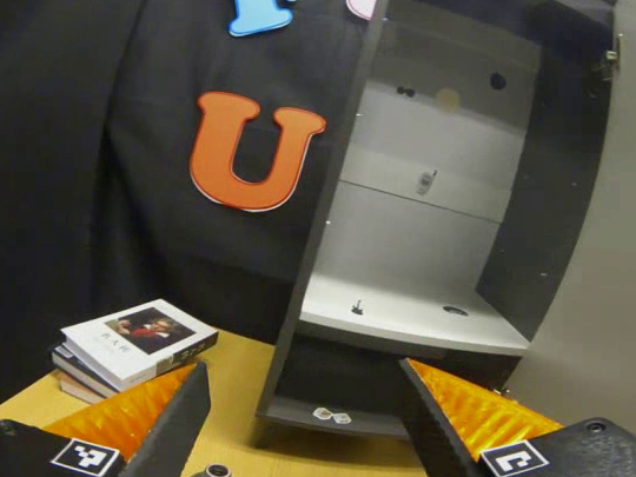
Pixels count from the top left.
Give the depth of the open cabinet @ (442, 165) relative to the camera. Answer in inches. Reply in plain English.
From the lens, the open cabinet @ (442, 165) is about 25.1 in away.

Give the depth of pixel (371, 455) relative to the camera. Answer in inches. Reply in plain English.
From the lens, pixel (371, 455) is about 22.5 in away.

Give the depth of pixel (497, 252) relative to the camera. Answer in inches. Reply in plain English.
From the lens, pixel (497, 252) is about 25.4 in away.

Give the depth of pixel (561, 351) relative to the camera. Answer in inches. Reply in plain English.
From the lens, pixel (561, 351) is about 14.8 in away.

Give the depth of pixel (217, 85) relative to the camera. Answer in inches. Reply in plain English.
From the lens, pixel (217, 85) is about 31.7 in away.

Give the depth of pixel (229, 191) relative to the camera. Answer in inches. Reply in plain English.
From the lens, pixel (229, 191) is about 33.4 in away.

